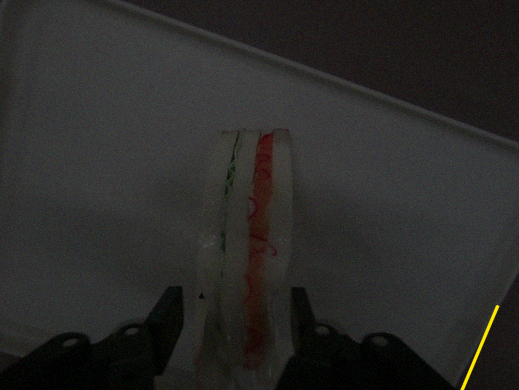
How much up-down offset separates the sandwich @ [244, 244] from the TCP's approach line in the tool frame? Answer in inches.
up 1.3
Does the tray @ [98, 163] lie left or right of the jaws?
left
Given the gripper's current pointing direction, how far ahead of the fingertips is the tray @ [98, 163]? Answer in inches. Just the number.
2.7
